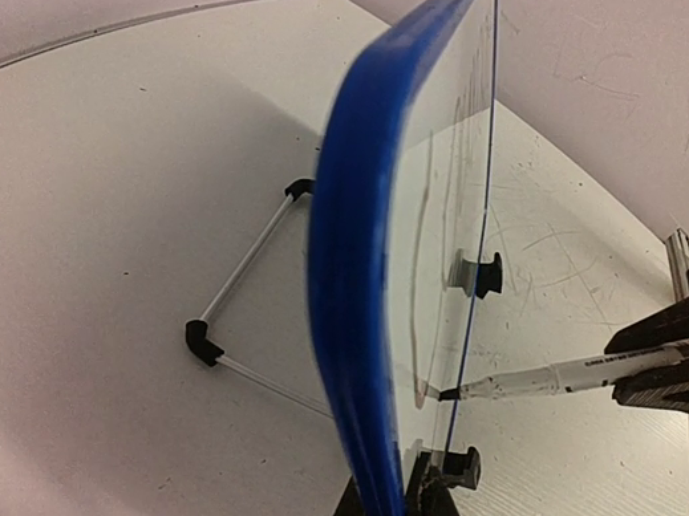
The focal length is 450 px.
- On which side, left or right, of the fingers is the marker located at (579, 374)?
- Hmm, right.
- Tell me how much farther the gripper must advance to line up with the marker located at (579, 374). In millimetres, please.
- About 35 millimetres along the axis.
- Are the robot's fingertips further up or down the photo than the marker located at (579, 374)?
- The robot's fingertips are further down in the photo.
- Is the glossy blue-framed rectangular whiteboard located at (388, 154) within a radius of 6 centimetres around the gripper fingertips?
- no
